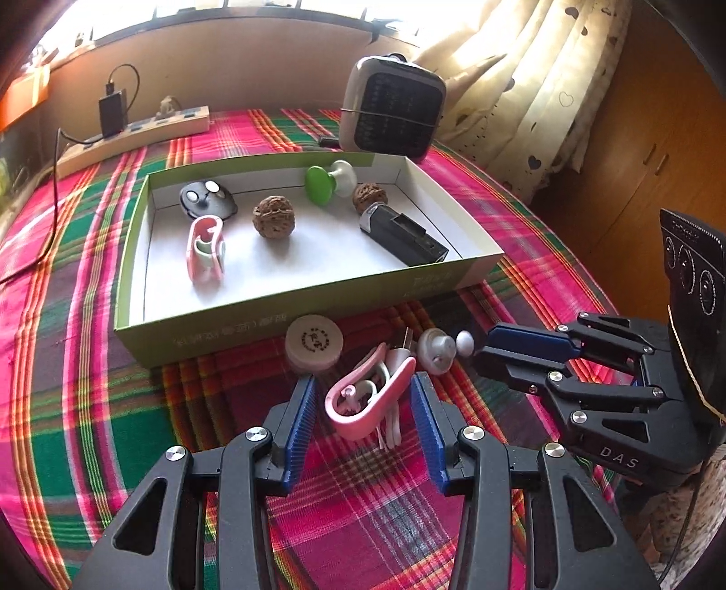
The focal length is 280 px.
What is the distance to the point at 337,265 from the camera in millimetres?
183

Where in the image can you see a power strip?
(136,132)

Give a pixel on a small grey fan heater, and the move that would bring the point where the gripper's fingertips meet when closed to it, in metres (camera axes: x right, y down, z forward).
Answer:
[393,107], offset (0.033, -0.256, 0.118)

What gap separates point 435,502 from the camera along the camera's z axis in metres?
0.11

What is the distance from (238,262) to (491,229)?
10.24 inches

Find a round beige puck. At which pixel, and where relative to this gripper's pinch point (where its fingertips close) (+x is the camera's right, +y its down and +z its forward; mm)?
(314, 343), offset (-22, -19, -6)

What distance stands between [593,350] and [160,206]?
12.72 inches

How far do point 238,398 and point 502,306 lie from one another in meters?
0.20

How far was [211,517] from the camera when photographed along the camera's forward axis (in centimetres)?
8.1

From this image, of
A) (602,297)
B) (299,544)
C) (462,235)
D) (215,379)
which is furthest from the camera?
(602,297)

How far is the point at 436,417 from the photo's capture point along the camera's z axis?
0.09m

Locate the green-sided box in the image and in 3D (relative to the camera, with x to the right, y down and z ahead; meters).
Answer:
(291, 313), at (-0.034, 0.002, 0.129)

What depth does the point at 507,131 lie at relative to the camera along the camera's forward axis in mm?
573

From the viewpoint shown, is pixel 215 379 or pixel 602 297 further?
pixel 602 297

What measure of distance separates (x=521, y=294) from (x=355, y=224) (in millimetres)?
158

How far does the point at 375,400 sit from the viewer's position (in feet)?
0.36

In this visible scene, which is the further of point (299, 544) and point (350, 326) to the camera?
point (350, 326)

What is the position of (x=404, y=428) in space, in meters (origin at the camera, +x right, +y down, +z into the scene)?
(0.021, 0.059, 0.129)

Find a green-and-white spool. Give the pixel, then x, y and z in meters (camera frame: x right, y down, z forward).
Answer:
(328, 182), at (-0.026, -0.096, 0.196)

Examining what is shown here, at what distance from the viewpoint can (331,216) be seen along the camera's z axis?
0.698 ft

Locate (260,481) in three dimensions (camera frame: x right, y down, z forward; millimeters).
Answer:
(-28, 47, 62)

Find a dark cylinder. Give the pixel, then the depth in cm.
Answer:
(402, 236), 19.0 cm

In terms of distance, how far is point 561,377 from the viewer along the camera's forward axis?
0.10 meters
